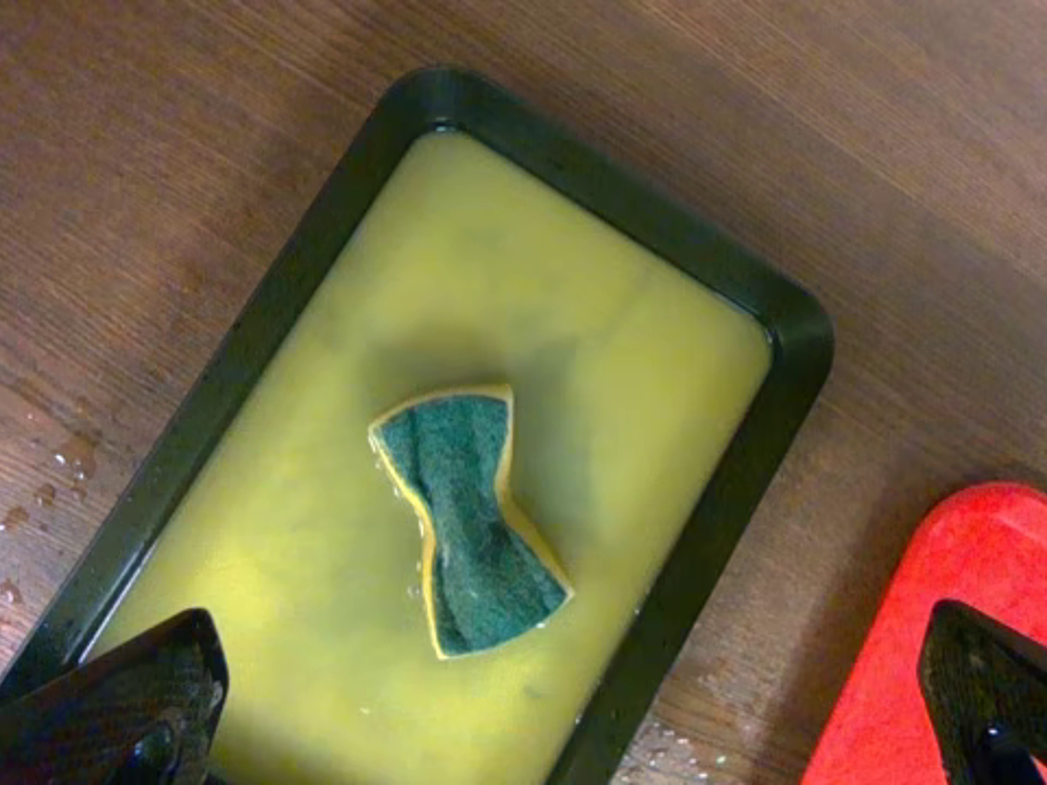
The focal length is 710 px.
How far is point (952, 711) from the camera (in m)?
0.09
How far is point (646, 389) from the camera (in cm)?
29.0
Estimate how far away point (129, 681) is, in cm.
7.6
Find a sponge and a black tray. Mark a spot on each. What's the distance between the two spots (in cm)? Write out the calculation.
Sponge: pixel (496, 585), depth ≈ 24.8 cm
Black tray: pixel (441, 97), depth ≈ 26.2 cm
Gap in the image plane ≈ 17.9 cm
Depth gap = 26.2 - 24.8 = 1.4 cm
Distance = √(gap in the image plane² + depth gap²) = √(17.9² + 1.4²) = 18.0 cm
